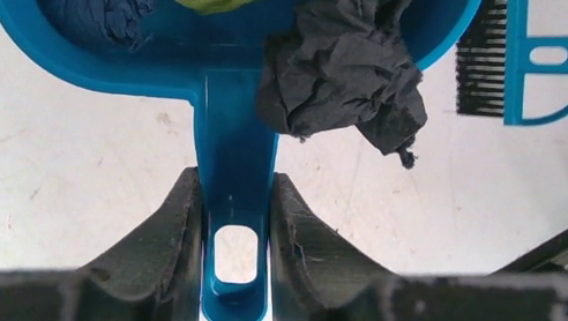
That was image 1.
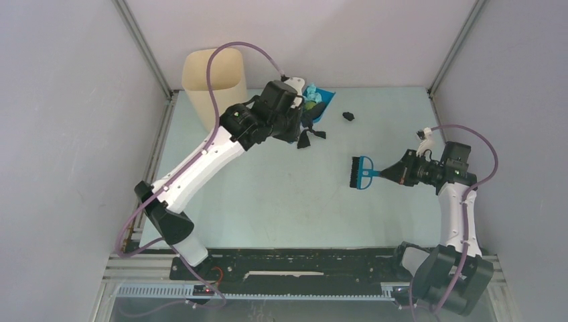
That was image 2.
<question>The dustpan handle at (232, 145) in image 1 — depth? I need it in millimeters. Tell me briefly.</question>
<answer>It's about 124mm away.</answer>
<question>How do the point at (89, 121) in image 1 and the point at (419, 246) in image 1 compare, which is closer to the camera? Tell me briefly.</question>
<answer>the point at (89, 121) in image 1</answer>
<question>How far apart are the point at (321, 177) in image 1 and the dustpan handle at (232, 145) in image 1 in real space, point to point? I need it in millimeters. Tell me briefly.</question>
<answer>I get 324mm.</answer>
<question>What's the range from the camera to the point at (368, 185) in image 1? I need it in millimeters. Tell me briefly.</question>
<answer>Around 455mm.</answer>
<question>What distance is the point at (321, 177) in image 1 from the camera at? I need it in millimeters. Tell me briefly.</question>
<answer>445mm or so.</answer>
